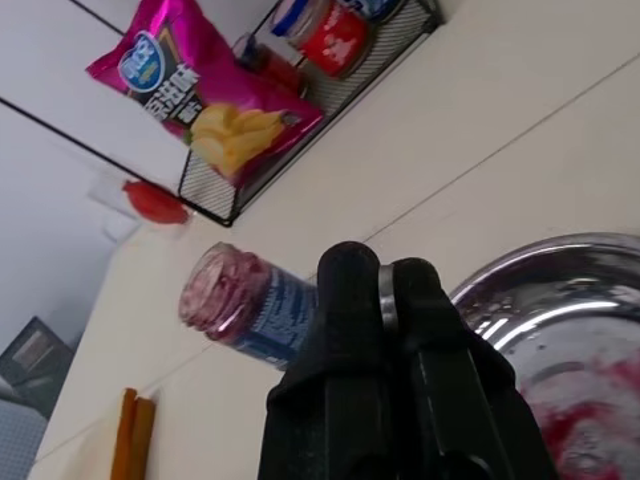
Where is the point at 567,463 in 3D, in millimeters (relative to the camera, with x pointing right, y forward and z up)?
(85, 176, -77)

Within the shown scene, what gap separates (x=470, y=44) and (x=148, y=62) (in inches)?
10.71

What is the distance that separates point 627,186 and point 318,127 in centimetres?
31.9

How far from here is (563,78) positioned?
0.271 meters

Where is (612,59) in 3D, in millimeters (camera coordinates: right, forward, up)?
(141, 250, 87)

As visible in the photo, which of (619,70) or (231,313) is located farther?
(231,313)

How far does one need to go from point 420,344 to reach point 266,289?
0.748 feet

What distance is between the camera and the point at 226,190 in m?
0.593

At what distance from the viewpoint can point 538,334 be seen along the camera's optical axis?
20.4 centimetres

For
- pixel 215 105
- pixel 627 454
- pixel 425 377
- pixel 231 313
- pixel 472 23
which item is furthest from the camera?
pixel 215 105

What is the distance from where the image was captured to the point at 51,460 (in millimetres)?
707

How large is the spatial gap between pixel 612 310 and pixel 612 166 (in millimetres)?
74

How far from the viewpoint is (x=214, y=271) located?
299 mm

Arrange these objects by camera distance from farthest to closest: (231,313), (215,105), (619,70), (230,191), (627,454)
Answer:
(230,191)
(215,105)
(231,313)
(619,70)
(627,454)

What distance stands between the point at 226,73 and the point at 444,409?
0.439 meters

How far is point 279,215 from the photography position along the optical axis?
1.581 ft

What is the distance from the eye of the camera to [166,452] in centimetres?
43.6

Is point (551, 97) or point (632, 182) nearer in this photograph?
point (632, 182)

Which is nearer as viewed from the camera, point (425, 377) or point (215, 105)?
point (425, 377)

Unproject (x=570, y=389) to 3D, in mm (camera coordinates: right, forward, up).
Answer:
(91, 187, -54)

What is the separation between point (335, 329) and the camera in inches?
2.86

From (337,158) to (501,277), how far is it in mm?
248

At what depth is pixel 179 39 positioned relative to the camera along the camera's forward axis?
0.441 metres
